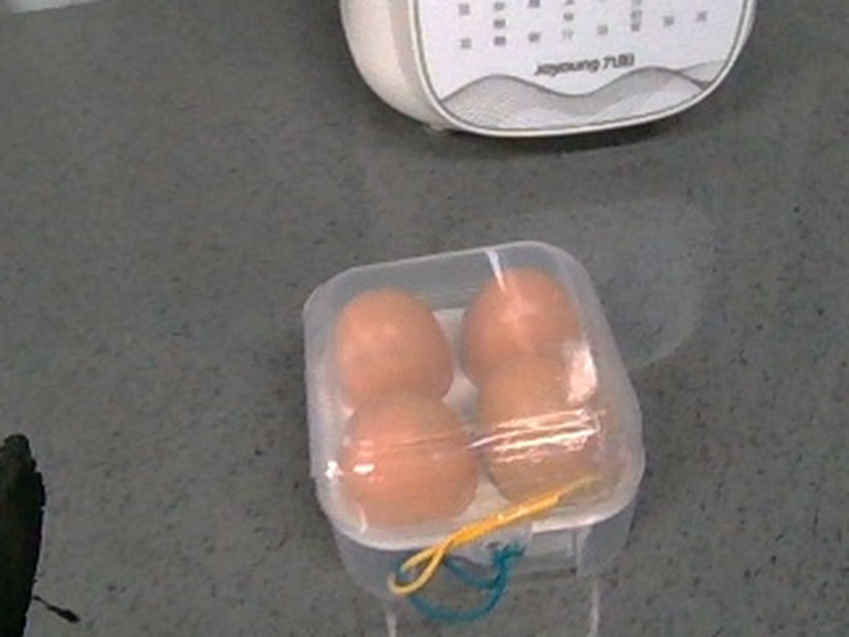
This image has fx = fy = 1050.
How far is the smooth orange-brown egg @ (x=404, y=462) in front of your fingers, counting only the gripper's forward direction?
Approx. 15.0 cm
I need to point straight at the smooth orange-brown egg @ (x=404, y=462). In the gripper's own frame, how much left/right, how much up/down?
Right 0.2 cm / down 12.9 cm
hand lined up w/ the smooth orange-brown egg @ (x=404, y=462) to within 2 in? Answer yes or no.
No
